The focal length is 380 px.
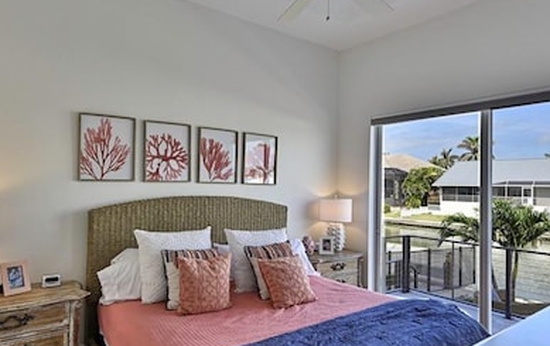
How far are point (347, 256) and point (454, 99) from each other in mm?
1819

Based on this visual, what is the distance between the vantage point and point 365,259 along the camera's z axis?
4294mm

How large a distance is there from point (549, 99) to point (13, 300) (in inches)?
157

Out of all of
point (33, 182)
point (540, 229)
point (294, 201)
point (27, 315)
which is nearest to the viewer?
point (27, 315)

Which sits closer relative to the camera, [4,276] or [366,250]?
[4,276]

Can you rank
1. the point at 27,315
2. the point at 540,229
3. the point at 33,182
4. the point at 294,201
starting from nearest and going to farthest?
the point at 27,315, the point at 33,182, the point at 540,229, the point at 294,201

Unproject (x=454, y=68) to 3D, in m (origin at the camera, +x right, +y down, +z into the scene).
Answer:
(1.64, -0.95, 3.65)

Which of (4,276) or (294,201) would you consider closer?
(4,276)

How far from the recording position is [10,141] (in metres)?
2.60

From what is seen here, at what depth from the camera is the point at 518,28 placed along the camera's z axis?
10.6ft

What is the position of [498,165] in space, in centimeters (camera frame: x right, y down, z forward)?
(192, -5, 340)

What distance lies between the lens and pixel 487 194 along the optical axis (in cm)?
341

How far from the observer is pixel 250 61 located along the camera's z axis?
12.8ft

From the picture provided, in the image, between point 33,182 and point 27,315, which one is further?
point 33,182

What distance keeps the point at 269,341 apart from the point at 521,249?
252cm

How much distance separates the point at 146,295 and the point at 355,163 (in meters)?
2.80

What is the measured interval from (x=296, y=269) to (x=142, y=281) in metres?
1.10

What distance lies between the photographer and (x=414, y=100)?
3.95m

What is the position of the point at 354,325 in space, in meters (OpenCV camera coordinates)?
(0.44, 0.86, 2.13)

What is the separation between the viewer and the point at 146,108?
10.5 feet

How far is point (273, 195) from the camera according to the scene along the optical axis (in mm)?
4022

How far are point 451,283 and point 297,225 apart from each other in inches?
64.6

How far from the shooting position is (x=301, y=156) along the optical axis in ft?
14.2
